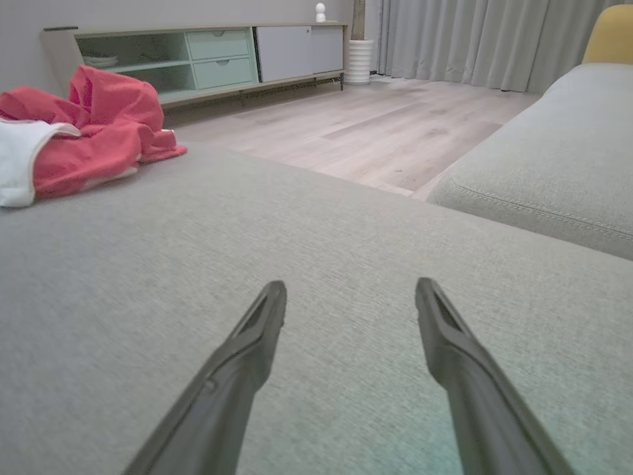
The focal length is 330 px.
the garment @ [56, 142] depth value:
14.4 inches
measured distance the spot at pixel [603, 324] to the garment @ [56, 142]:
19.6 inches
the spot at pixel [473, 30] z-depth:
121.5 inches
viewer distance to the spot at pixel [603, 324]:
6.4 inches
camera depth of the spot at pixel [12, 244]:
10.7 inches
